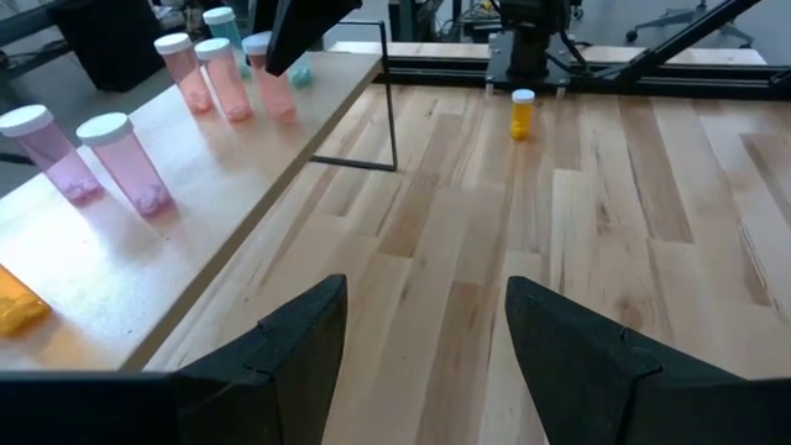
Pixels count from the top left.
I want to touch the salmon-pink medicine bottle at (213, 50). How should I move, in my own frame? In millimeters, please. No need to be exact. Return JSON. Positive means left and up and forward.
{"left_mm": 152, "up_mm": 78, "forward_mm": 233}
Does the pink medicine bottle at (174, 45) lie on the left-hand or right-hand side of the gripper? Return JSON.
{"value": "left"}
find the forward offset of the pink medicine bottle at (174, 45) from the fingertips along the gripper's pointing direction
In millimeters, please. No need to be exact. Return JSON.
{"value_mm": 252}
